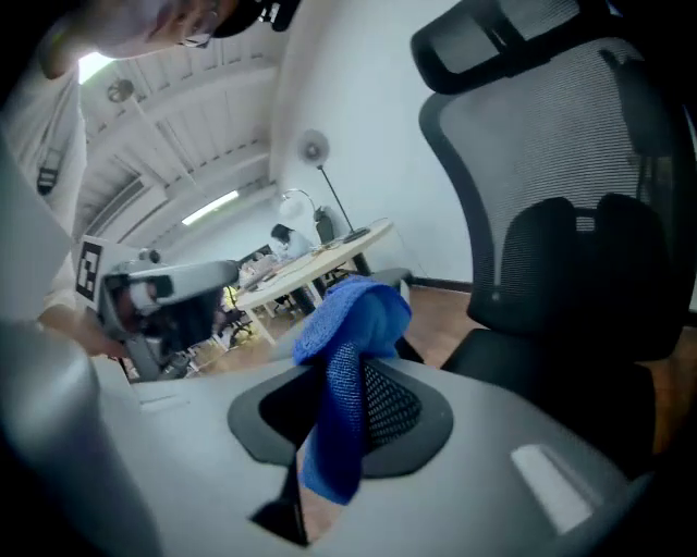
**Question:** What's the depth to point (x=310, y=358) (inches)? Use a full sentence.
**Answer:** The scene depth at point (x=310, y=358) is 3.4 inches.

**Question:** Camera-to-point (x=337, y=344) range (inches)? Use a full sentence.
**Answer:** The camera sees point (x=337, y=344) at a depth of 3.6 inches.

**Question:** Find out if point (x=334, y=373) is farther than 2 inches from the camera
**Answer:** yes

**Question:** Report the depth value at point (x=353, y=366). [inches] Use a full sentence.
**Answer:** Relative to the camera, point (x=353, y=366) sits at a depth of 3.4 inches.

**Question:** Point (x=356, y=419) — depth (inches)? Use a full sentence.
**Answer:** Judging by eye, point (x=356, y=419) is 3.1 inches from the camera.

